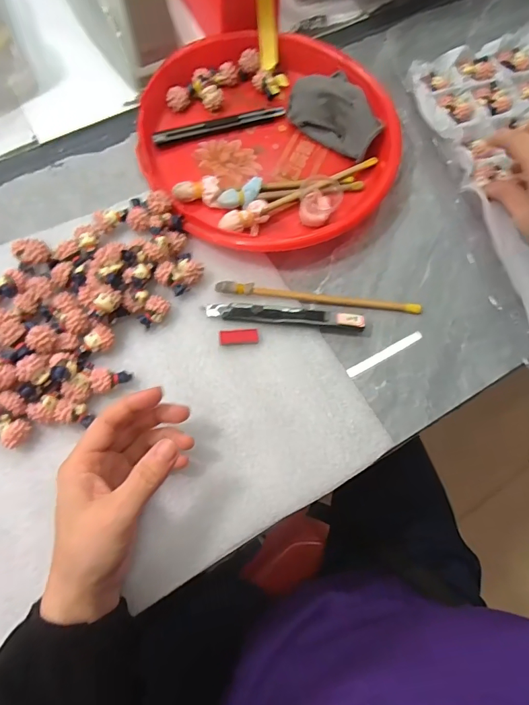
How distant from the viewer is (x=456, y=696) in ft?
0.633

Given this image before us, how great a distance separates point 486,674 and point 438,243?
34.3 cm

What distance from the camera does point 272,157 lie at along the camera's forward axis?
429 millimetres

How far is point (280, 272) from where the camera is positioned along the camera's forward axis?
39.3 centimetres

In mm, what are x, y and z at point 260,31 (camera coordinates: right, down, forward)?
(-5, -338, 450)

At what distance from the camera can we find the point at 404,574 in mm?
437

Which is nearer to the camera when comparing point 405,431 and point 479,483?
point 405,431

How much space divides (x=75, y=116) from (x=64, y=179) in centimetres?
8.2

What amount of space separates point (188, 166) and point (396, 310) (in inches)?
9.64

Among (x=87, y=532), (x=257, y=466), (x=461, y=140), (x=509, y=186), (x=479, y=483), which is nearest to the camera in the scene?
(x=87, y=532)

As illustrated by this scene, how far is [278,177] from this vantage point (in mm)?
423

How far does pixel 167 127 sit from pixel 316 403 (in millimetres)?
324

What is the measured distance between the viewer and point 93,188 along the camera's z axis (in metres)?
0.418

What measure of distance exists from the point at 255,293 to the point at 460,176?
9.22 inches

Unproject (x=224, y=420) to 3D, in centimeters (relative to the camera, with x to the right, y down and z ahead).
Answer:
(-3.2, 5.5, 34.4)

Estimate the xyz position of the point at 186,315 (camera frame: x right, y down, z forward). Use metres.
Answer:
(-0.068, -0.033, 0.373)

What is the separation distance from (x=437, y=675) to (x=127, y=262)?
0.344 meters

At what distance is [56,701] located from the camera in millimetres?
230

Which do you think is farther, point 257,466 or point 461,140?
point 461,140

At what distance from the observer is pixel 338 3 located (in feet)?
1.705

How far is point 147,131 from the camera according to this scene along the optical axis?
0.421 meters

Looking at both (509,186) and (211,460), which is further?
(509,186)

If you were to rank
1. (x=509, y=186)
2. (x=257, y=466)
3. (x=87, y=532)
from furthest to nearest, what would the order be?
1. (x=509, y=186)
2. (x=257, y=466)
3. (x=87, y=532)
